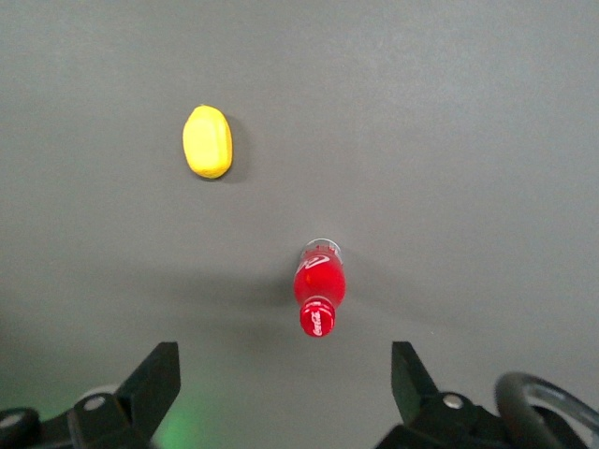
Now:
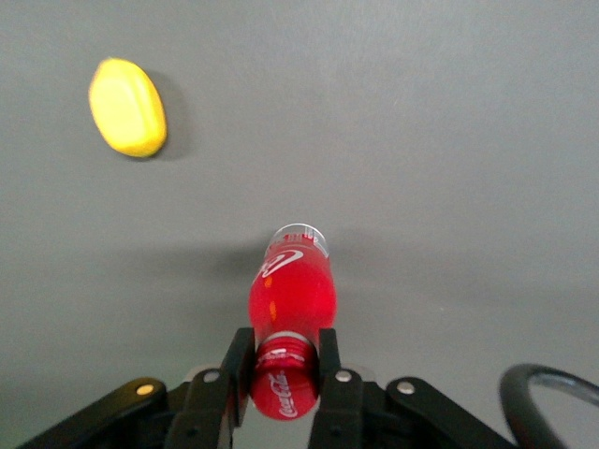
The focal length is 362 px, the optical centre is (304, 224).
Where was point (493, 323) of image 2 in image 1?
[477, 352]
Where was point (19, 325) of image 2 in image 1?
[89, 298]
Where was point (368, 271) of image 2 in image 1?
[375, 292]
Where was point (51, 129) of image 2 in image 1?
[146, 149]
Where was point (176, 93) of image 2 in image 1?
[244, 134]
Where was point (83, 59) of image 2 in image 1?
[180, 102]
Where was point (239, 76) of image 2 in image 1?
[293, 127]
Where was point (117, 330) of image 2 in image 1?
[164, 313]
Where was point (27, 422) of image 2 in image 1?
[78, 380]
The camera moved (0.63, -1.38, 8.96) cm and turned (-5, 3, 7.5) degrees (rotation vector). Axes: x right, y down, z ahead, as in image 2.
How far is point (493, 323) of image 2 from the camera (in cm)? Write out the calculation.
Same point in image 1: (477, 352)
Lens distortion: small
Without the rotation = (477, 352) rotated by (5, -3, -7.5) degrees = (463, 294)
Shift in x = 463 - 493 = -30 px
Pixels from centre = 463 - 304 = 159 px
Depth = (focal length * move right - pixels from centre * move ahead) / shift = (362 * 0.63 - 159 * 8.96) / (-30) = (228.06 - 1424.64) / (-30) = -1196.58 / (-30) = 39.9 cm
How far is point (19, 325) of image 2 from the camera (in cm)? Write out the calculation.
Same point in image 1: (89, 298)
Lens distortion: small
Without the rotation = (89, 298) rotated by (5, -3, -7.5) degrees = (76, 296)
Shift in x = 76 - 19 = 57 px
Pixels from centre = 76 - 304 = -228 px
Depth = (focal length * move right - pixels from centre * move ahead) / shift = (362 * 0.63 - (-228) * 8.96) / 57 = (228.06 - (-2042.88)) / 57 = 2270.94 / 57 = 39.8 cm
